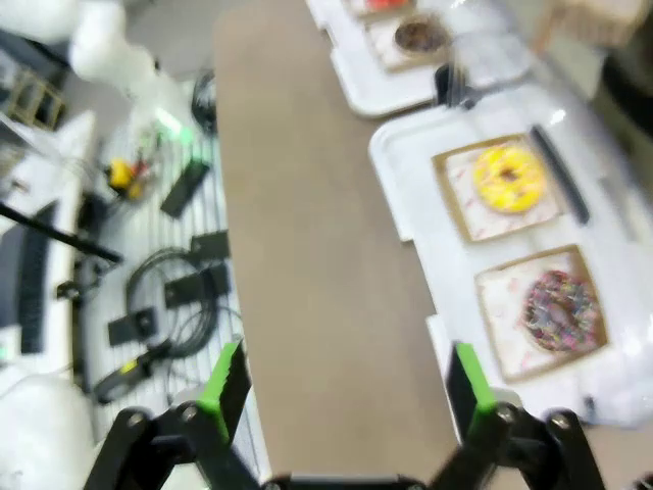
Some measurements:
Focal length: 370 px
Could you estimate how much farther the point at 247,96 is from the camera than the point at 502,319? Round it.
25 centimeters
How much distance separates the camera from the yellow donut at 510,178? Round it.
42 centimeters
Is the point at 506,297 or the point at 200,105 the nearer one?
The point at 506,297
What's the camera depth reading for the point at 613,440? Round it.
31 centimeters
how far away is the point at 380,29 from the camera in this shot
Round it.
61 centimeters
